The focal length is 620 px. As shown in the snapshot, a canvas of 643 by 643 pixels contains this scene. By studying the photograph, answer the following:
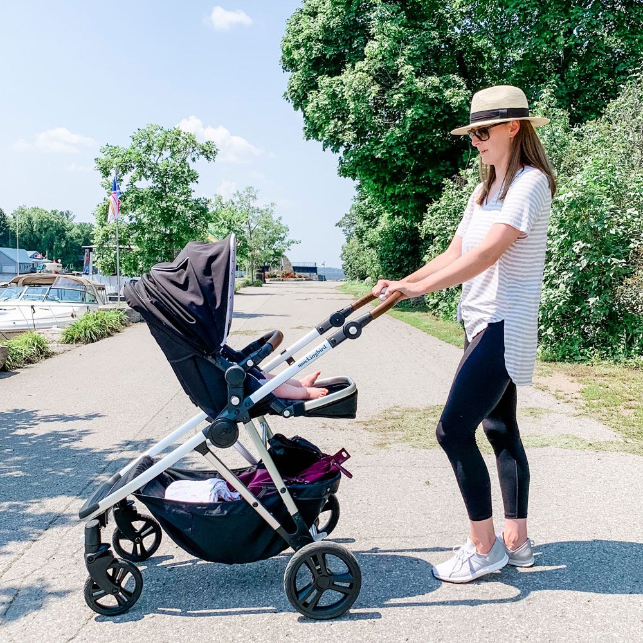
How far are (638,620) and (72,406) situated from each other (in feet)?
21.0

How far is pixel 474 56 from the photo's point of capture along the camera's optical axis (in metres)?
21.0

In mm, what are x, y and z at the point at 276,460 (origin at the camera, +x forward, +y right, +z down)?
(3340, -244, 745)

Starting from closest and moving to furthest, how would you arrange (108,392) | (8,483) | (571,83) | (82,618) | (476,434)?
(82,618), (8,483), (476,434), (108,392), (571,83)

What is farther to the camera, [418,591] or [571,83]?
[571,83]

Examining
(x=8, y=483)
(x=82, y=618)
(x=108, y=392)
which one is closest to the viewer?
(x=82, y=618)

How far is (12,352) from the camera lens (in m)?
10.2

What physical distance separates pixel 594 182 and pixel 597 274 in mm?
1386

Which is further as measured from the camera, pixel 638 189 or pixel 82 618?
pixel 638 189

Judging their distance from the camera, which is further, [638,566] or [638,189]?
[638,189]

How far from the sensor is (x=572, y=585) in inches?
121

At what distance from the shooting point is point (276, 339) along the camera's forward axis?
3.22m

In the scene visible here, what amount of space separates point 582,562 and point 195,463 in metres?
2.97

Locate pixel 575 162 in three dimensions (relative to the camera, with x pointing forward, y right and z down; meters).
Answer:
(11.11, 4.55, -2.84)

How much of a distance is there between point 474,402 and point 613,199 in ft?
25.7

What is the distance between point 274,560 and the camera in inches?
134

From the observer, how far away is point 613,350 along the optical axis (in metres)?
9.31

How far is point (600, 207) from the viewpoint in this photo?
358 inches

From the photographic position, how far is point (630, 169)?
995cm

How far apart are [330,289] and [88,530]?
48921mm

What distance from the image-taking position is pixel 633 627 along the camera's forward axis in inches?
106

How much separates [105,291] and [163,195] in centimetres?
412

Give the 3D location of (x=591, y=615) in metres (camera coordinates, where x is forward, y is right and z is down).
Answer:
(2.79, 1.21, 1.32)
